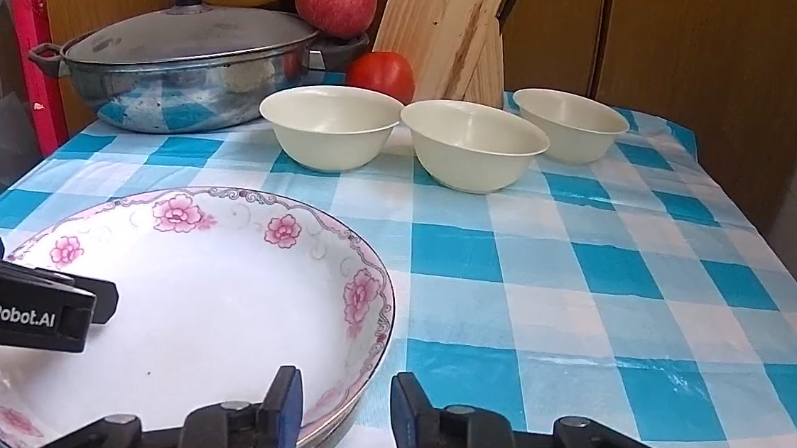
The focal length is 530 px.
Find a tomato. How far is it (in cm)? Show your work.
Pixel: (385, 73)
Edges: (352, 63), (415, 83)
Size in pixels = √((415 − 352)² + (83 − 63)²) = 66 px
True size ≈ 6.5 cm
Depth = focal length × true size / size in pixels = 530 × 6.5 / 66 = 52.2 cm
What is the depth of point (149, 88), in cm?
41.0
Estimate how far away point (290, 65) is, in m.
0.47
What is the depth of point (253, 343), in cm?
20.6
